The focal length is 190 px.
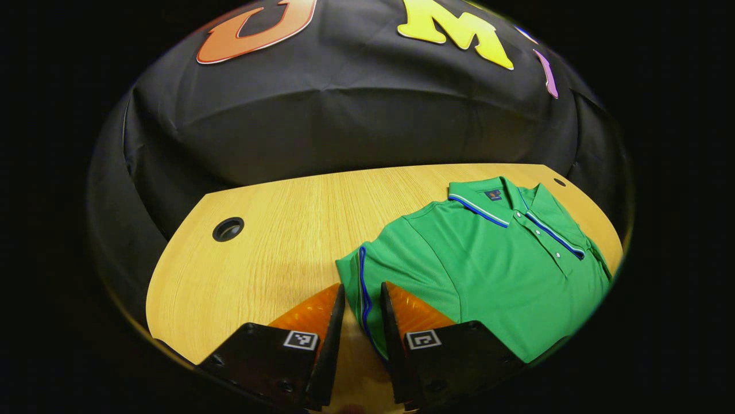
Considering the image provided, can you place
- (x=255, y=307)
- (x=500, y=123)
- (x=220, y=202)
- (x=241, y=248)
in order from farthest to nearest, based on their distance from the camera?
(x=500, y=123)
(x=220, y=202)
(x=241, y=248)
(x=255, y=307)

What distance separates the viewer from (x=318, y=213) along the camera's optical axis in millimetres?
234

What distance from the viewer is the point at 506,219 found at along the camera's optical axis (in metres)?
0.199

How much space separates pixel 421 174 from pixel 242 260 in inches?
12.50

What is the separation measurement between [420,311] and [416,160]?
333 mm

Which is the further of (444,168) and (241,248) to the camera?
(444,168)

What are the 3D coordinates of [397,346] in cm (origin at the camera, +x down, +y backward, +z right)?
(7.3, -6.3, 1.5)

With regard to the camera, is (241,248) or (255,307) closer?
(255,307)

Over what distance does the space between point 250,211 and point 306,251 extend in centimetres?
13.3

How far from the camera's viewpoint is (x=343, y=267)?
161 mm

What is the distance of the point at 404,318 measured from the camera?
0.285 feet

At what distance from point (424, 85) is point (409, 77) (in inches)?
1.34

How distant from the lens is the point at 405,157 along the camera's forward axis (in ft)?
1.146

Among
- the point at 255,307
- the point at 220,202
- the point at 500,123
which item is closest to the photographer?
the point at 255,307

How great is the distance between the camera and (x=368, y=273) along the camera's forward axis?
0.501 feet

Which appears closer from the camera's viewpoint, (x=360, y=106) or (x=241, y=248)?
(x=241, y=248)

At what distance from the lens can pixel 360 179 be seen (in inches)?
12.08

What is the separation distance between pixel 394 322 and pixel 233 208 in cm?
29.3

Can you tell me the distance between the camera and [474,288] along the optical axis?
0.430 ft

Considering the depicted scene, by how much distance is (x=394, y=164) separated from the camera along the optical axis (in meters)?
0.355

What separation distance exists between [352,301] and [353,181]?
0.216m

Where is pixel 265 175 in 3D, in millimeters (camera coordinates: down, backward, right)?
(-76, -311, -193)

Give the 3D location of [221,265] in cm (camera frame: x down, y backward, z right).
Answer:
(7.3, -15.4, -16.6)
